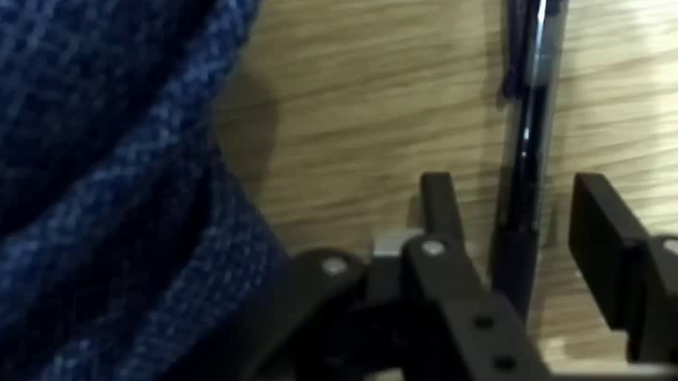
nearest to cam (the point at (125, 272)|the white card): can't see any white card
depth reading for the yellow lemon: can't see any yellow lemon
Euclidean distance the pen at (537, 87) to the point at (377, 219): 54 millimeters
